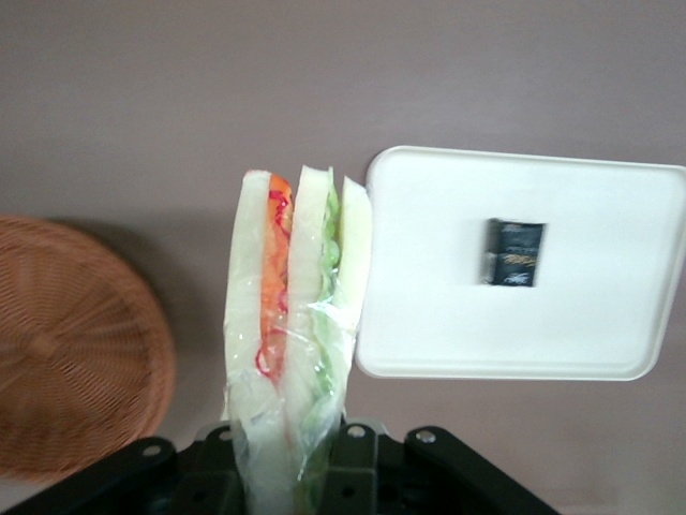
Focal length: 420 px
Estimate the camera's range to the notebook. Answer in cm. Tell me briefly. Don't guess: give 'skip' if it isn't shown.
skip
